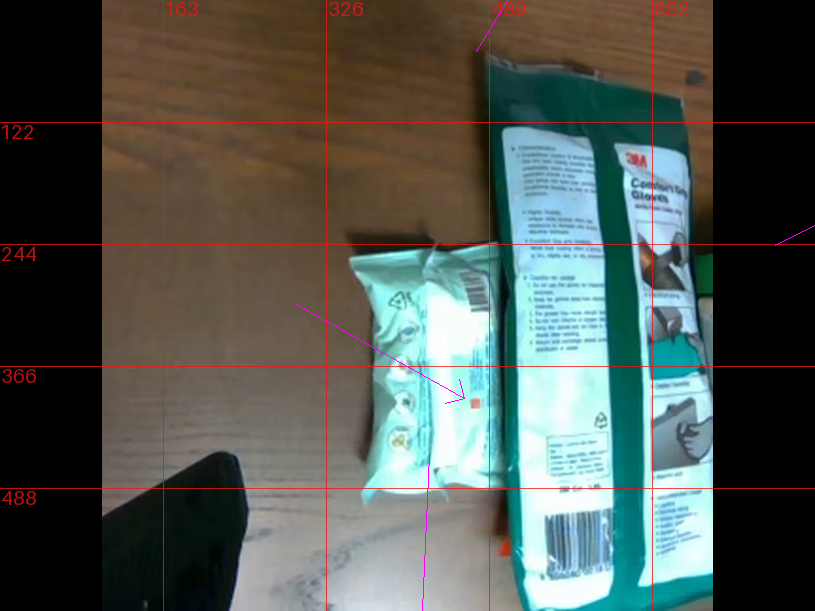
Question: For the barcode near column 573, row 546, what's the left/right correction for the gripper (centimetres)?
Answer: 3.9 centimeters to the right to line up with the barcode near column 573, row 546.

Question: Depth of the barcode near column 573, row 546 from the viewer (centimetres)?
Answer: Estimated at 29.3 centimeters.

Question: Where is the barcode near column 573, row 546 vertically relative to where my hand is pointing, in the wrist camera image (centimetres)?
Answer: 17.5 centimeters down in the tool frame.

